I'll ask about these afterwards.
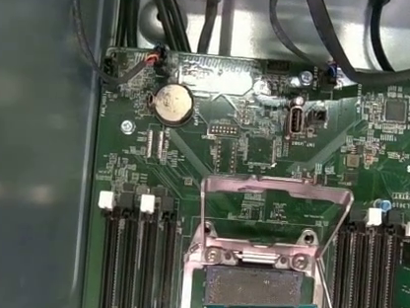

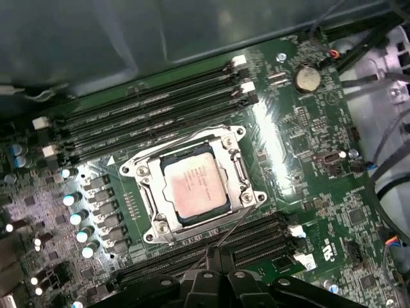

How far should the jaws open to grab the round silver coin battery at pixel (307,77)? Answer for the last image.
2.3 cm
